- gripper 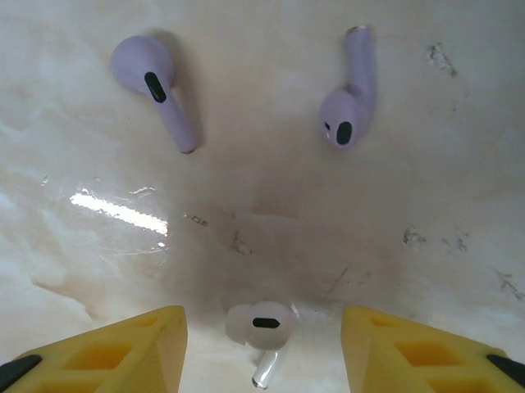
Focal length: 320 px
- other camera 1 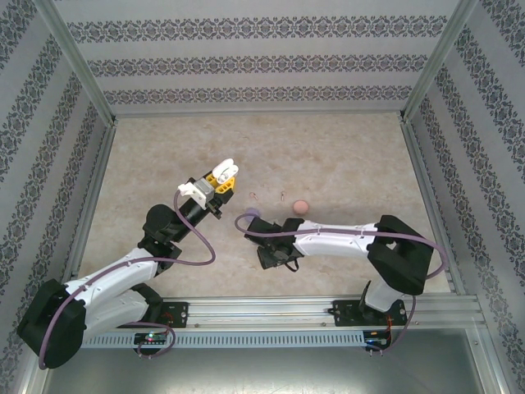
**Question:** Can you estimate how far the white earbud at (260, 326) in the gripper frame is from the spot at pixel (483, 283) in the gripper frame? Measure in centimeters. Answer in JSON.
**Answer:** {"answer_cm": 7.5}

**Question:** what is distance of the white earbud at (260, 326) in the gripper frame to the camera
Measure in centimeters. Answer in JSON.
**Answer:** {"answer_cm": 9.8}

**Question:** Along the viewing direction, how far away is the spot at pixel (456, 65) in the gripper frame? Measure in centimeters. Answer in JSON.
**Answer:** {"answer_cm": 9.0}

